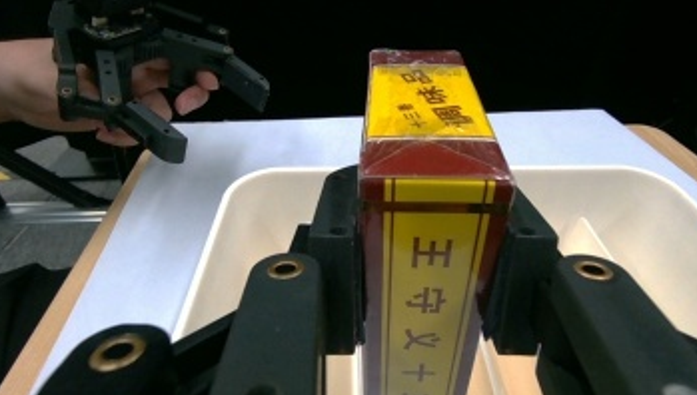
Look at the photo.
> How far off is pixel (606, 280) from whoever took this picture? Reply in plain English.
Depth: 2.5 in.
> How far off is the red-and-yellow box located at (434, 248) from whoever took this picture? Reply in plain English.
Depth: 2.9 in.
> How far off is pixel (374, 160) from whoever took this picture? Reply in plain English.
Depth: 2.8 in.
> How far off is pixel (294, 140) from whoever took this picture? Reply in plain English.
Depth: 17.3 in.
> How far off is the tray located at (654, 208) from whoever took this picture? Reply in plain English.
Depth: 9.0 in.
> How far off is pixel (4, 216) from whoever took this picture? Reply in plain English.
Depth: 53.7 in.
